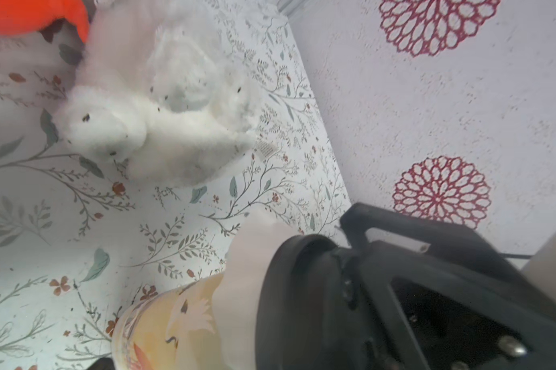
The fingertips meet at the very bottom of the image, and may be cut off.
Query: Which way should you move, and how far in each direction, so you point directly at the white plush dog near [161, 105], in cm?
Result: 5.8 cm to the left, 7.0 cm up
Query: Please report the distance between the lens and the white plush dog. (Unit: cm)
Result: 17.5 cm
